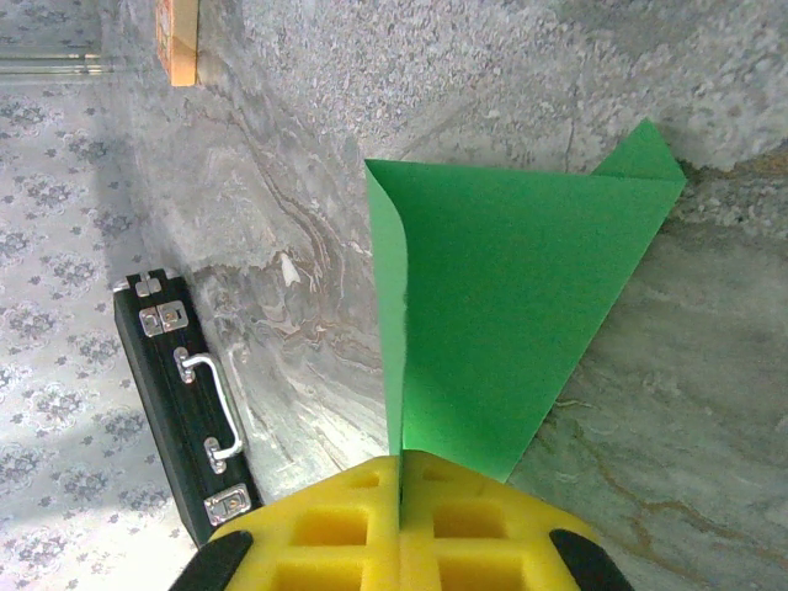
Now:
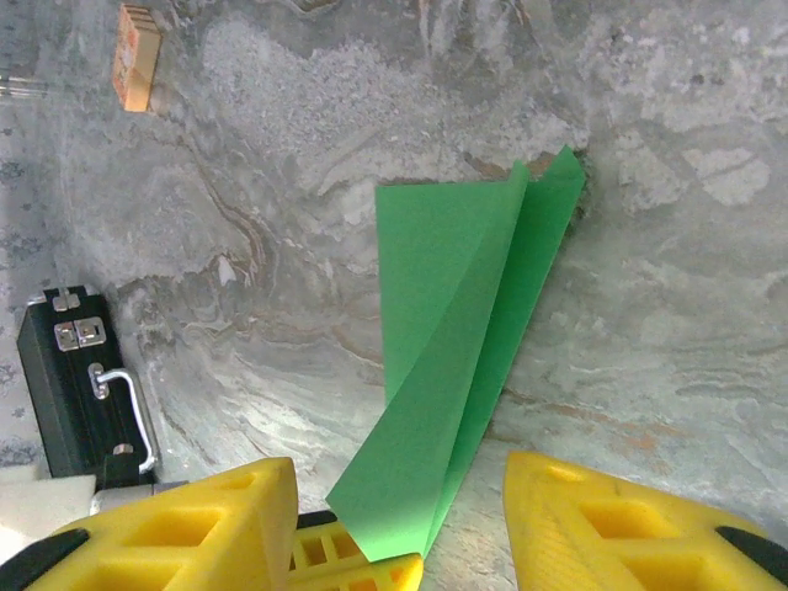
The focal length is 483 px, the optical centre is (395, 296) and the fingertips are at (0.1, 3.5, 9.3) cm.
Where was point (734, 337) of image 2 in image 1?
out of view
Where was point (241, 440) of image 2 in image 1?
[319, 450]
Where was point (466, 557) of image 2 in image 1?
out of view
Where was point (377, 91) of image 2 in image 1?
[465, 41]
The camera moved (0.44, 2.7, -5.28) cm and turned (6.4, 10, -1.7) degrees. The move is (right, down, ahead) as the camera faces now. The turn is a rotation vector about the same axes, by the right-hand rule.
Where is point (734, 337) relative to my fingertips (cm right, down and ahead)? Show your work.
In image 1: out of view, so can't triangulate
Depth by eye ≈ 11.0 cm
Right of the camera = (x - centre x) × depth / focal length = (734 - 395) × 11.0 / 483 = 7.7 cm
Down from the camera = (y - centre y) × depth / focal length = (337 - 296) × 11.0 / 483 = 0.9 cm
From the fingertips = (right, down, depth) - fingertips = (7.7, 0.9, 11.0) - (0.1, 3.5, 9.3) = (7.6, -2.6, 1.7) cm
Between the fingers? no
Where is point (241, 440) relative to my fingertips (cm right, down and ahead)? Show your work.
In image 1: (319, 450)
Lens distortion: small
Corrected for the turn = (319, 450) rotated by (-6.4, -10, 1.7) degrees = (218, 517)
Parallax in y = 517 - 440 = 77 px
Pixels from centre = 517 - 296 = 221 px
Depth = (focal length × move down - pixels from centre × move ahead) / parallax = (483 × 2.7 - 221 × (-5.28)) / 77 = (1304.1 - (-1166.88)) / 77 = 2470.98 / 77 = 32.1 cm
Right of the camera = (x - centre x) × depth / focal length = (241 - 395) × 32.1 / 483 = -10.2 cm
Down from the camera = (y - centre y) × depth / focal length = (440 - 296) × 32.1 / 483 = 9.6 cm
From the fingertips = (right, down, depth) - fingertips = (-10.2, 9.6, 32.1) - (0.1, 3.5, 9.3) = (-10.3, 6.1, 22.8) cm
Between the fingers? no
